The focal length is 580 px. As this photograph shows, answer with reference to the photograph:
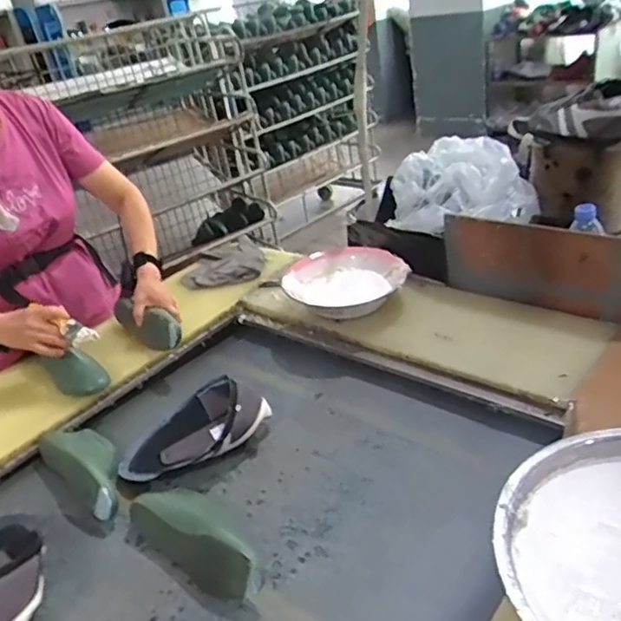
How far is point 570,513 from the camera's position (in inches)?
24.74

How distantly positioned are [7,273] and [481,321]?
97.1 cm

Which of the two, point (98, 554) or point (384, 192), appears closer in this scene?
point (98, 554)

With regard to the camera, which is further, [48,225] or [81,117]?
[81,117]

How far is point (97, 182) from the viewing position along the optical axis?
1.315 metres

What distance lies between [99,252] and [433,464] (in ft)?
3.044

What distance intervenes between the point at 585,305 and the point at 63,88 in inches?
79.89

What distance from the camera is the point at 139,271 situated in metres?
1.256

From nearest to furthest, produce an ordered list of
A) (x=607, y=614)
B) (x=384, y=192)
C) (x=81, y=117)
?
(x=607, y=614), (x=384, y=192), (x=81, y=117)

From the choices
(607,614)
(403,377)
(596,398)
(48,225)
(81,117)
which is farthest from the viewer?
(81,117)

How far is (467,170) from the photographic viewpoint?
1.336 m

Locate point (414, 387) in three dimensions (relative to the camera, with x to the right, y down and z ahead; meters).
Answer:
(0.188, 0.139, 1.053)

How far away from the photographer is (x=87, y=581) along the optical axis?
2.585 ft

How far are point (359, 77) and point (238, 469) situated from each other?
2.887 feet

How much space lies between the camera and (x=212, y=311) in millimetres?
1463

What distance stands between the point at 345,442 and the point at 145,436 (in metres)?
0.347

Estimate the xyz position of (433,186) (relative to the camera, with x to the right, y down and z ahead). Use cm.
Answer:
(29.4, -29.8, 138.9)

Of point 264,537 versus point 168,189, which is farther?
point 168,189

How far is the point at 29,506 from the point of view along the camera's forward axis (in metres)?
0.930

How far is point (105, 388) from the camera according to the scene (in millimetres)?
1088

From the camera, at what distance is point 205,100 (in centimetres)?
260.5

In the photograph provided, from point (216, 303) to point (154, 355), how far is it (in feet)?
0.967

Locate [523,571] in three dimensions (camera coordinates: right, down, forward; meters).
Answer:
(0.208, 0.254, 0.566)
